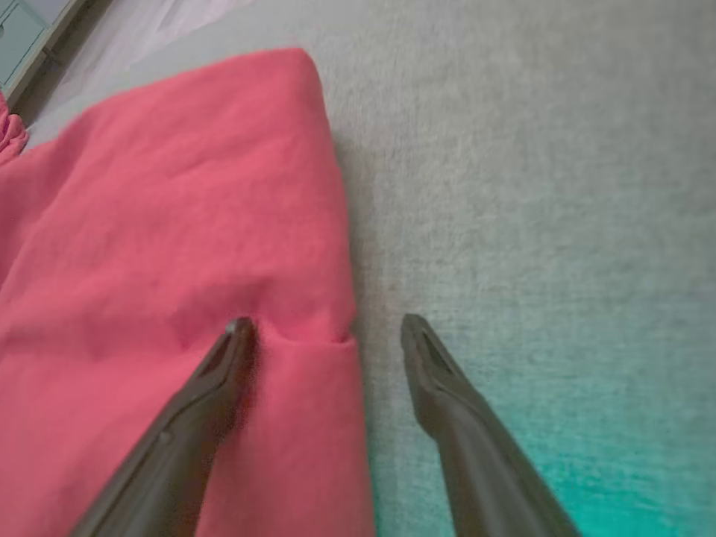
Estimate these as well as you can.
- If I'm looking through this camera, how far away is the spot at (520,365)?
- 90 mm
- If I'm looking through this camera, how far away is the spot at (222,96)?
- 113 mm
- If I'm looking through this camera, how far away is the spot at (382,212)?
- 124 mm
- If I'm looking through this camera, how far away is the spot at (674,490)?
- 72 mm
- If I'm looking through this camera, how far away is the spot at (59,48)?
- 2031 mm
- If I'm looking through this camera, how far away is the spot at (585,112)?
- 113 mm
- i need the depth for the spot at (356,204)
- 129 mm
